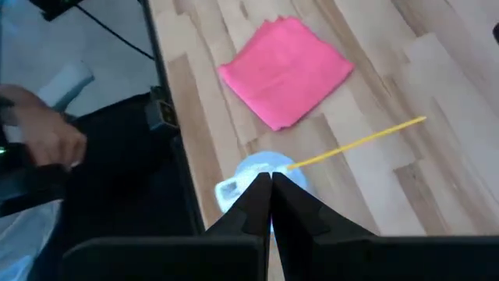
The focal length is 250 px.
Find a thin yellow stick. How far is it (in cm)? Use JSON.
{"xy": [359, 142], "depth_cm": 33.9}
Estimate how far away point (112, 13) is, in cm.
159.3
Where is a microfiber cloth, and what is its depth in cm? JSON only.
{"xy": [288, 70], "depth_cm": 39.3}
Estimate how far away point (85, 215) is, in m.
0.606
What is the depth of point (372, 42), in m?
0.365
